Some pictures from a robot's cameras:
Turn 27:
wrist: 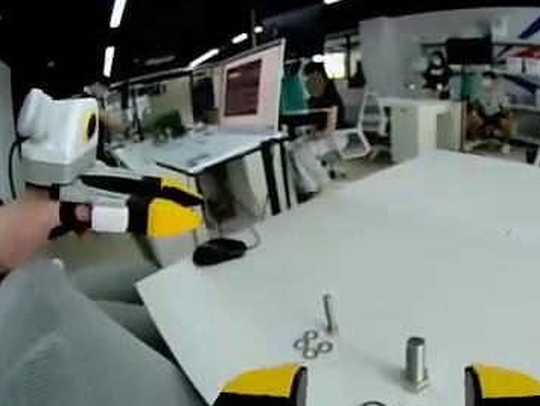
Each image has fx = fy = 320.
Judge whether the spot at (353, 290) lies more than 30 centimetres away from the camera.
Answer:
yes
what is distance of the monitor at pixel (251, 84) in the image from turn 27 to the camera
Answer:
89.8 centimetres
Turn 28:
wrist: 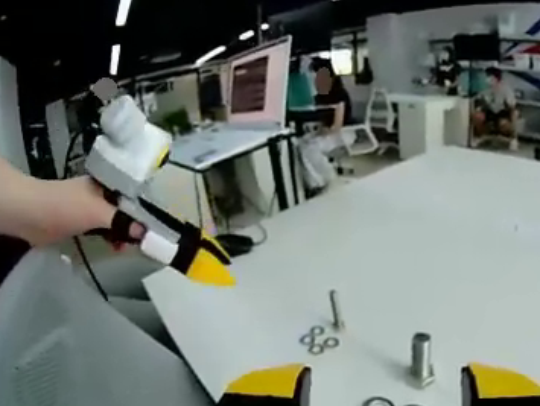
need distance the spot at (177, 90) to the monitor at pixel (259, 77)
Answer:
477.8 centimetres
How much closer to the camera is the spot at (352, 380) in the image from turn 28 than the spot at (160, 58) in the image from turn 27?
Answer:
486.6 centimetres
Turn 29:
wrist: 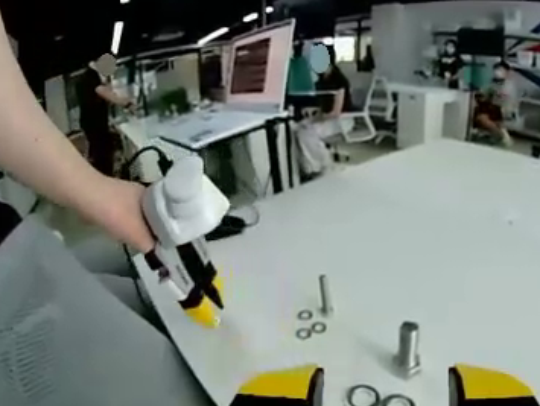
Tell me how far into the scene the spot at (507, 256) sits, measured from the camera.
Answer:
41.6 centimetres
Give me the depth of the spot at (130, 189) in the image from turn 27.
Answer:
30.2 centimetres
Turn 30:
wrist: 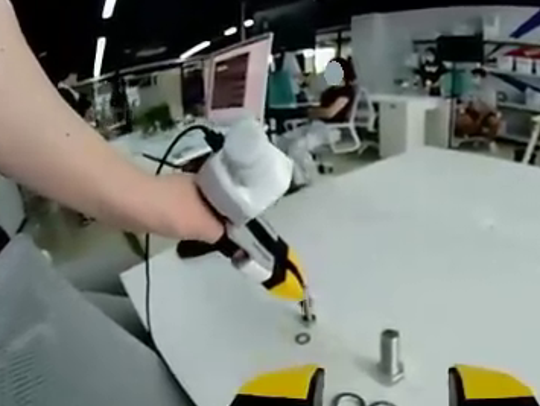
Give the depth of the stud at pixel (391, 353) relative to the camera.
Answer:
26.9 centimetres
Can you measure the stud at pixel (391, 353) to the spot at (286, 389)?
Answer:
23.0 centimetres
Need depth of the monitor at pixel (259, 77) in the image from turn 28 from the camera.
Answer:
89.2 centimetres
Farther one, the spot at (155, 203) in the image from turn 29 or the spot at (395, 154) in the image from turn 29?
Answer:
the spot at (395, 154) in the image from turn 29
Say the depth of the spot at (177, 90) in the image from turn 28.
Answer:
512.1 centimetres
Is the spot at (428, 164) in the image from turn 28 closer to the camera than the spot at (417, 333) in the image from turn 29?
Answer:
no
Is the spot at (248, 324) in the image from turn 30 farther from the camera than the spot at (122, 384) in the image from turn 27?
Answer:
yes
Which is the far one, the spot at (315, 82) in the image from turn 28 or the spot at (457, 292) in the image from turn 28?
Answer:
the spot at (315, 82) in the image from turn 28
